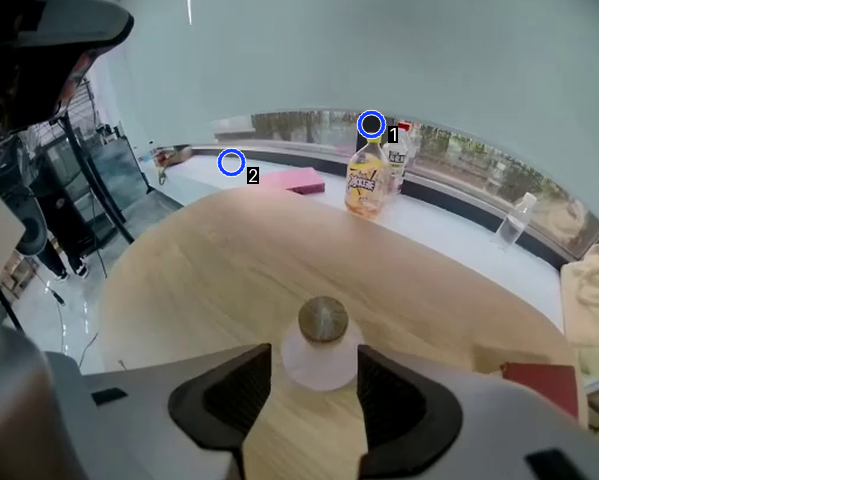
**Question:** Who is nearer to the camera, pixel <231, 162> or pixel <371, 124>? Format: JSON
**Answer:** {"estimate": "pixel <371, 124>"}

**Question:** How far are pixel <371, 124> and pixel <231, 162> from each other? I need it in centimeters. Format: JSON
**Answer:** {"estimate_cm": 78.0}

